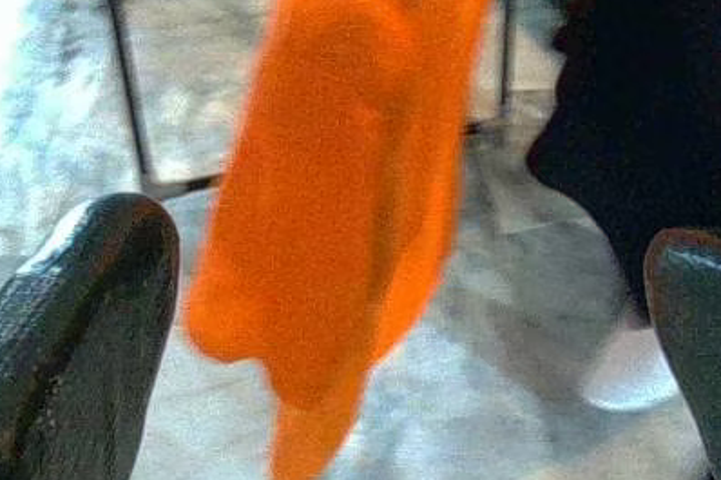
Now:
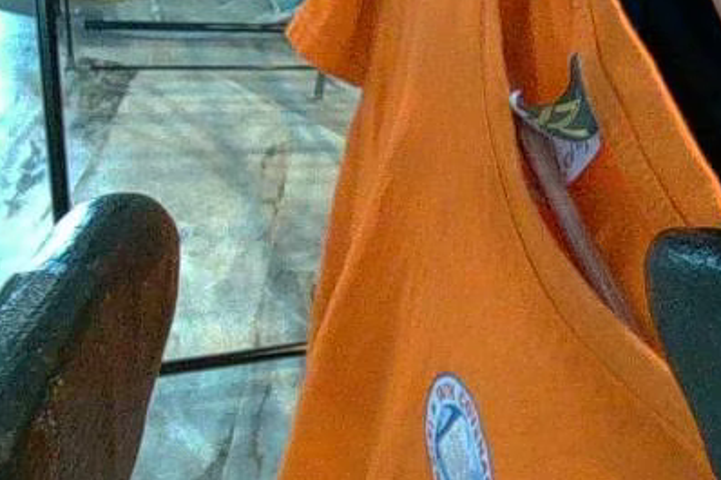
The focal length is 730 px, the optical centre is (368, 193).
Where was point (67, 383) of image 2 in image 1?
on the gripper
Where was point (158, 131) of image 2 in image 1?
[173, 6]
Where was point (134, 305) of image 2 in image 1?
on the gripper
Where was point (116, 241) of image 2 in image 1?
on the gripper
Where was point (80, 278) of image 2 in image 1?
on the gripper
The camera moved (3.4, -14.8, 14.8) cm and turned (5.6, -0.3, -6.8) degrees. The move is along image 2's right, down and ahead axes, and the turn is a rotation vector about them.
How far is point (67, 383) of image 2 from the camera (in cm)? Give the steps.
Same point in image 1: it moves with the camera, so can't triangulate
Depth: about 6.5 cm
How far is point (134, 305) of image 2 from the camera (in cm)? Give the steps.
Same point in image 1: it moves with the camera, so can't triangulate
Depth: about 7.9 cm
